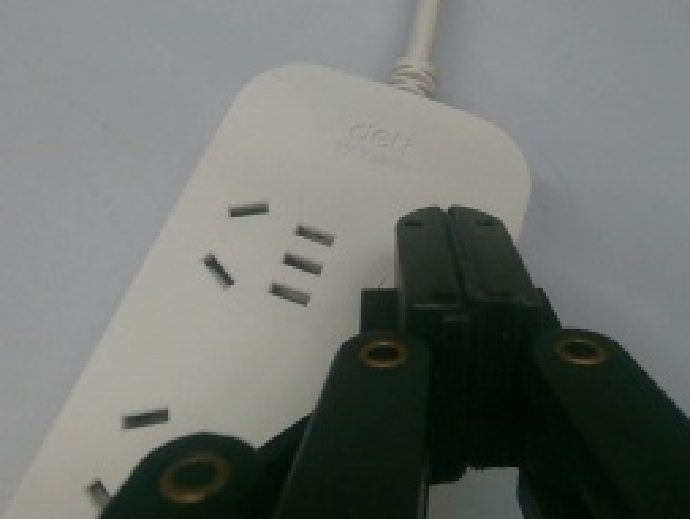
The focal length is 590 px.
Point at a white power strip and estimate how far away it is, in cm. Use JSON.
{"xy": [338, 153], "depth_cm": 12.3}
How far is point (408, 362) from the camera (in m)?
0.069
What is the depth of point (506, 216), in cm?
12.2
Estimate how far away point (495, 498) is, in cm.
11.6
